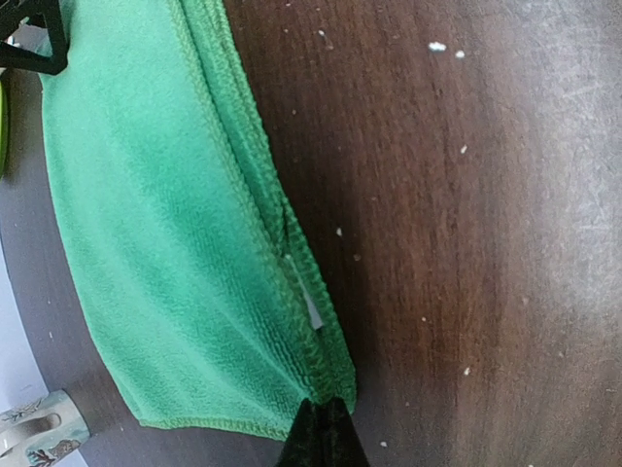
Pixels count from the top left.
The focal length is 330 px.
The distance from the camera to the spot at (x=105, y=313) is 15.2 cm.
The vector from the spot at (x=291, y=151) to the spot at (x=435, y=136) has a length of 4.7 cm.
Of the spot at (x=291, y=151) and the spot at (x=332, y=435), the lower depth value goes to the spot at (x=332, y=435).
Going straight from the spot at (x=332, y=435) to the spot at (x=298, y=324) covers 3.7 cm.
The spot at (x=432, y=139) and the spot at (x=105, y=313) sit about 17.8 cm from each other.
